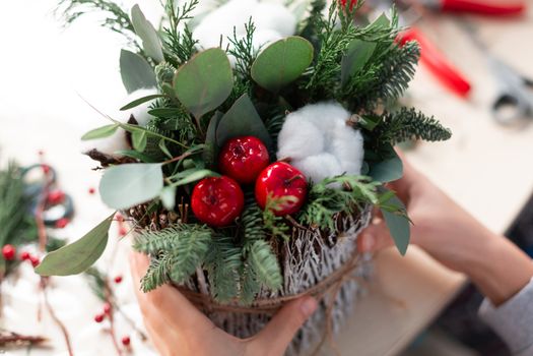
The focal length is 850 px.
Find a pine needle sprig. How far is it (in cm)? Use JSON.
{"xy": [409, 127], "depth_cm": 62.9}
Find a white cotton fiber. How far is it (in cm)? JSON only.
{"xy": [321, 141], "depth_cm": 59.7}
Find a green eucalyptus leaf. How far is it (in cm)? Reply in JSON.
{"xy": [77, 252], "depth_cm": 58.6}
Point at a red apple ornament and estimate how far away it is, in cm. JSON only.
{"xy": [281, 187], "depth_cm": 56.6}
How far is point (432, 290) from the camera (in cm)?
76.2
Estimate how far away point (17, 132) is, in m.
0.89
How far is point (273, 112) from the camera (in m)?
0.63
